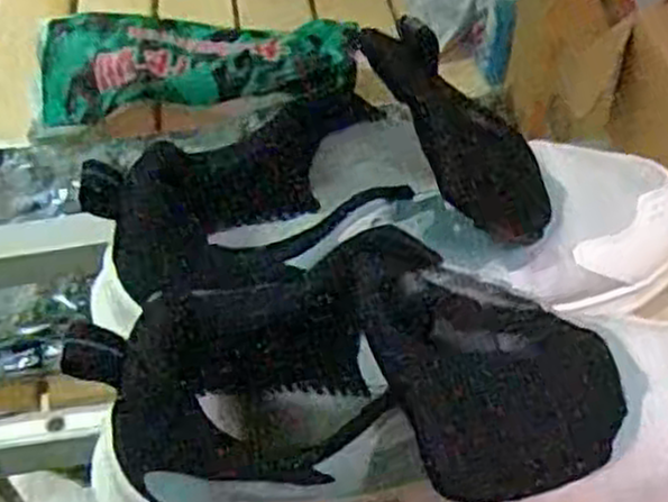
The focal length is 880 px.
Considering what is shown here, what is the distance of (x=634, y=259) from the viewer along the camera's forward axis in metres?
0.400

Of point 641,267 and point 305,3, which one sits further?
point 305,3

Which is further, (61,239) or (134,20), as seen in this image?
(134,20)

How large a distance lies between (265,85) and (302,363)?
0.620 m

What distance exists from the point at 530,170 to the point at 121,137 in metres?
0.684

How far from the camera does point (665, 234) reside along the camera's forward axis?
401 millimetres

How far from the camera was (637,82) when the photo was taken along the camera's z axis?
0.477 meters

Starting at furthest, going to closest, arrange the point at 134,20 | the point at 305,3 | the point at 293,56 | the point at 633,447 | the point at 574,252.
the point at 305,3 → the point at 134,20 → the point at 293,56 → the point at 574,252 → the point at 633,447

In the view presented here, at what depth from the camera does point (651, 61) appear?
18.26 inches

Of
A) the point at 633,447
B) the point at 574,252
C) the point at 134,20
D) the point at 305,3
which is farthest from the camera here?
the point at 305,3

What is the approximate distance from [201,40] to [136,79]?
96mm

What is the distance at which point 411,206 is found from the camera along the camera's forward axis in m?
0.360

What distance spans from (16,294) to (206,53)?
0.359 metres

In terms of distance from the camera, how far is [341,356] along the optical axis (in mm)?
372

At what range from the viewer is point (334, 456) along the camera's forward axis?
295mm

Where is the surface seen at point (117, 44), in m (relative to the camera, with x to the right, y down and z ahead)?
(-0.250, -0.240, 1.033)

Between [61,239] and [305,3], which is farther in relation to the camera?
[305,3]

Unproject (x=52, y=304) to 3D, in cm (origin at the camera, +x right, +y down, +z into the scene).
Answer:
(-25.0, 4.7, 80.5)

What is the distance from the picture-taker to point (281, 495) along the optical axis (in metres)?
0.312

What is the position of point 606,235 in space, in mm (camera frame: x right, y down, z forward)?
(124, -7, 392)

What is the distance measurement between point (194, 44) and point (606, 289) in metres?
0.727

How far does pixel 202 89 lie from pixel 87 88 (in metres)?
0.141

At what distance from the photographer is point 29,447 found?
0.761 meters
